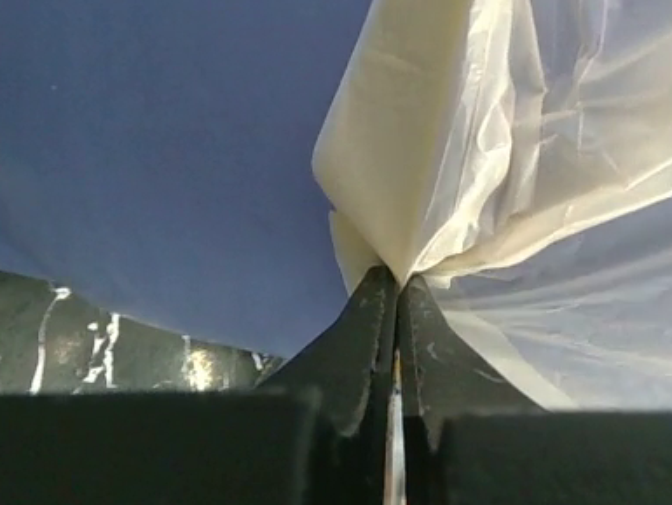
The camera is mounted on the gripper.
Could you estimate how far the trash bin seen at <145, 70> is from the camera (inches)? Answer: 6.8 inches.
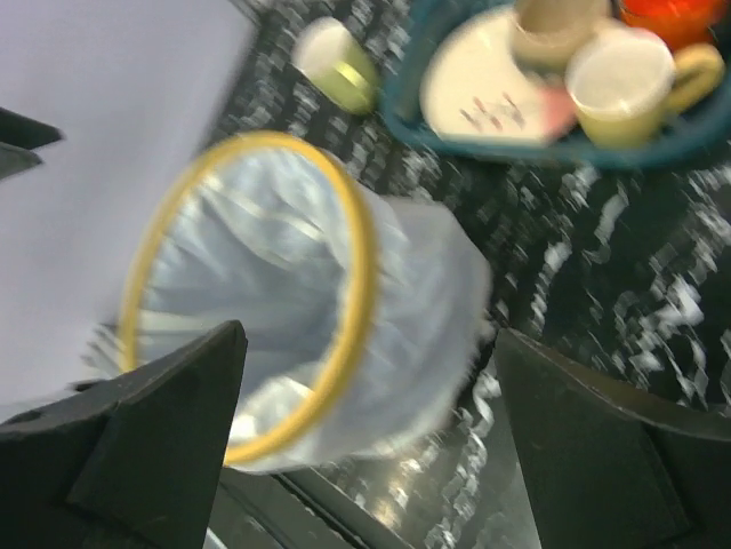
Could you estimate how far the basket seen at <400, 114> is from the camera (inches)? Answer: 22.2 inches.
